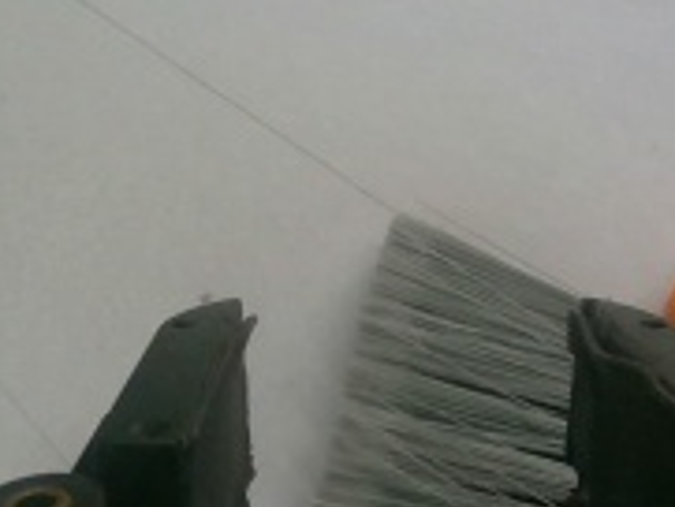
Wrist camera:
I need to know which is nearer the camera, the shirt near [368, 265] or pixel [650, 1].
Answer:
shirt not found
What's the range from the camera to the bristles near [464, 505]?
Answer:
14.8 centimetres
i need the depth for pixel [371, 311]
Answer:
17.8 centimetres
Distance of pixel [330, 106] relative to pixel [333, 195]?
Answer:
3.4 centimetres
